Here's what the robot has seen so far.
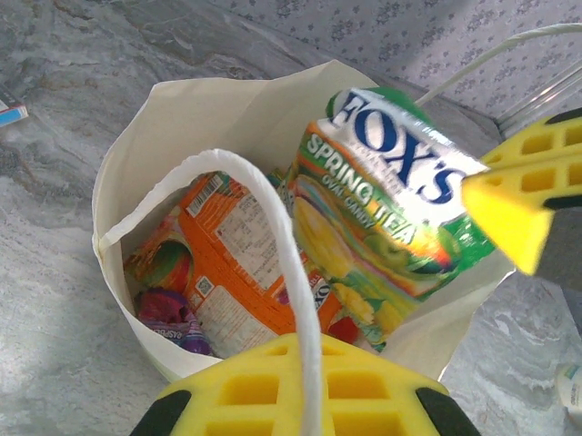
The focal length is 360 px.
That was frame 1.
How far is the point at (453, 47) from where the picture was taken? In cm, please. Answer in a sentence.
Its depth is about 72.5 cm.
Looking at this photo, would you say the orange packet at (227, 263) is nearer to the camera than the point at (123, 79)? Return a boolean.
True
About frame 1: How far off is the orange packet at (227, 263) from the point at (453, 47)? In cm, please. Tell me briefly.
Approximately 71.3 cm.
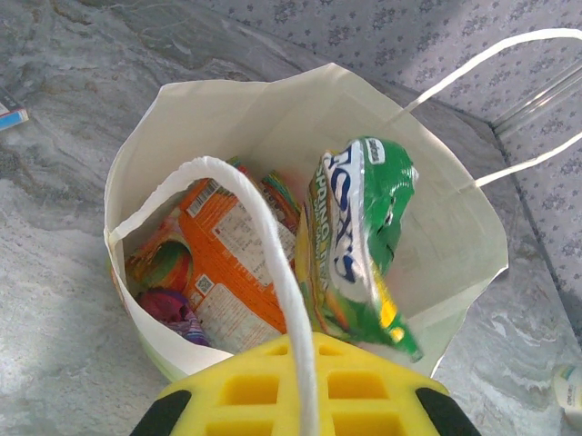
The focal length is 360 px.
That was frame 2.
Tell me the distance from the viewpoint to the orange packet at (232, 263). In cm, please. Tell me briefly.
25.4 cm from the camera.
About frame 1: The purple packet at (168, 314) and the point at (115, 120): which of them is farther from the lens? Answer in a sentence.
The point at (115, 120) is the more distant one.
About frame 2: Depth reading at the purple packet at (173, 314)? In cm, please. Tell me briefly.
Looks like 25.2 cm.
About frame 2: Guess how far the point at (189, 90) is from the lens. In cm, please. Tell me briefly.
Close to 15.8 cm.
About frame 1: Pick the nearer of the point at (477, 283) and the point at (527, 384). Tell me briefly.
The point at (477, 283), I think.
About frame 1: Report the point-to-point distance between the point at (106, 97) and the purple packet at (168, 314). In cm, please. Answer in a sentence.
The distance is about 30.4 cm.
